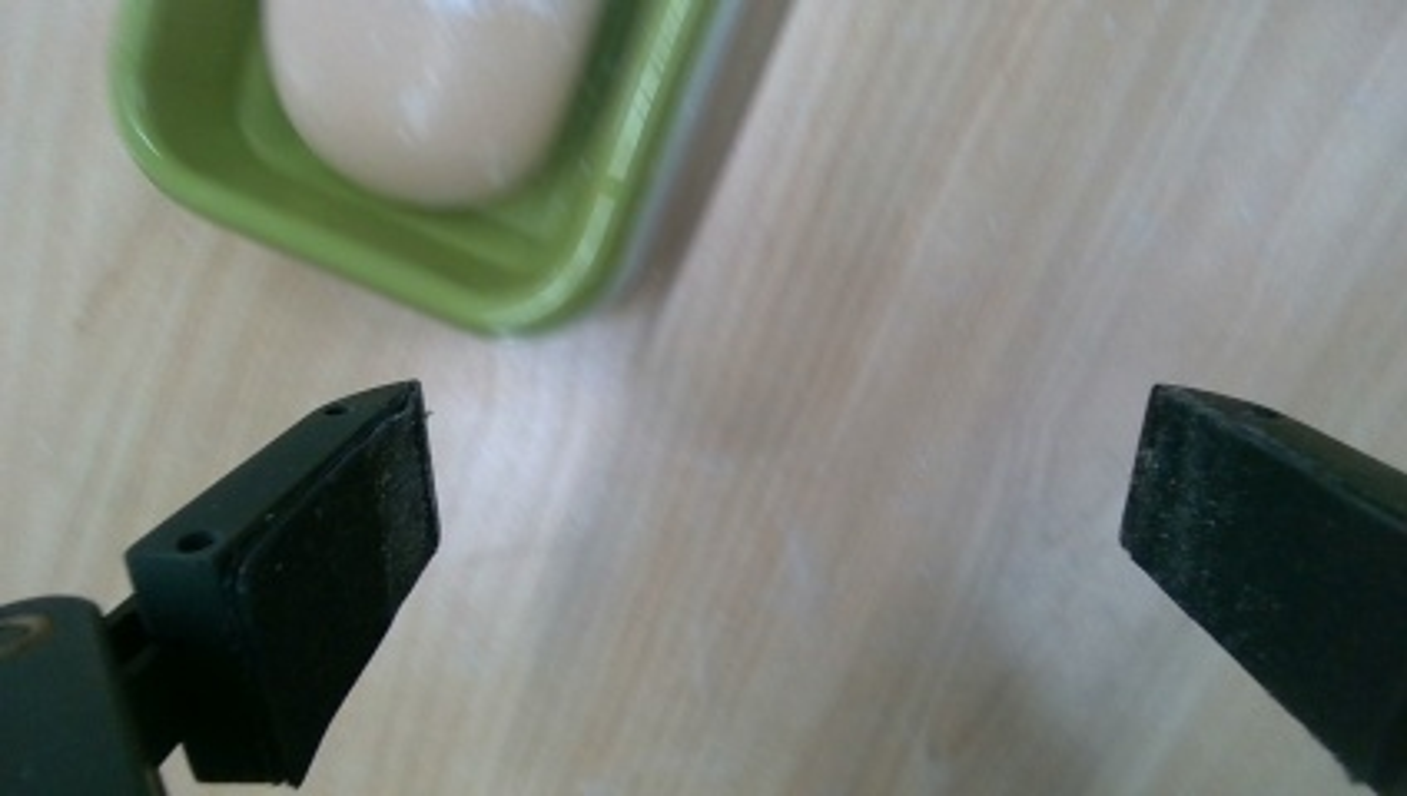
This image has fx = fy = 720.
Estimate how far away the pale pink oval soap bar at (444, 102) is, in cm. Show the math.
Real size ≈ 4.9 cm
Edge pixels: (283, 102), (569, 102)
Apparent size = 569 - 283 = 286 px
Depth = focal length · real size / apparent size = 720 · 4.9 / 286 = 12.3 cm
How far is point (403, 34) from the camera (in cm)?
11.0
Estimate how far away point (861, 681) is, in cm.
17.1
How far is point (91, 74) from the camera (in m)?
0.155
